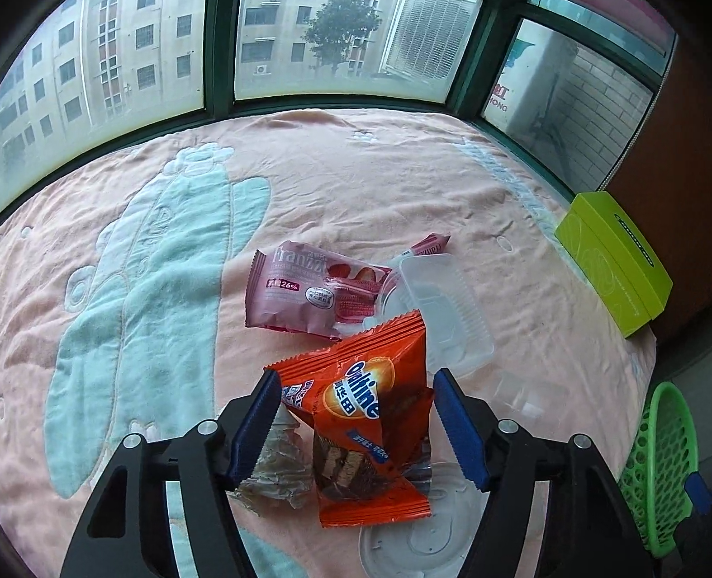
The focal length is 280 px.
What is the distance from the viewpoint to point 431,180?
35.2cm

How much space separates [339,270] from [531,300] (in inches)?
8.13

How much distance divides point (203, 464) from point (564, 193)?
740 mm

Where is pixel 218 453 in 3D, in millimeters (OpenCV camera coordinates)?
(-39, 46, 61)

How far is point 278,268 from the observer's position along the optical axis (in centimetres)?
18.7

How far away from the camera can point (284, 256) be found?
7.58 inches

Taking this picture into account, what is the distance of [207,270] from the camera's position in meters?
0.205

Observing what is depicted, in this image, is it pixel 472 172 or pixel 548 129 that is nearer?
pixel 472 172

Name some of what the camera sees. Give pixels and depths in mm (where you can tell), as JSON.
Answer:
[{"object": "pink wrapper", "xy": [306, 289], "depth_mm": 186}, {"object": "clear tray", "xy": [446, 311]}, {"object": "orange wrapper", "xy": [369, 429], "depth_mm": 94}, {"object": "pink blanket", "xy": [356, 185], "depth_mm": 311}]

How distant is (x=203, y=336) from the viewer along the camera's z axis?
0.576 feet

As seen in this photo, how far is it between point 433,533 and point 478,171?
491 mm

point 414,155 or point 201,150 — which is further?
point 414,155

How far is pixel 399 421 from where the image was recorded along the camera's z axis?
102mm

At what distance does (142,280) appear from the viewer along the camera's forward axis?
0.621ft

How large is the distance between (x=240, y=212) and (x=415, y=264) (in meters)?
0.176

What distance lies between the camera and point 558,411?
0.184 meters

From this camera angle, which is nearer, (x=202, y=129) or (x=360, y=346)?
(x=360, y=346)

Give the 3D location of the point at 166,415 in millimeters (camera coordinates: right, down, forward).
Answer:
(-125, 81, 137)
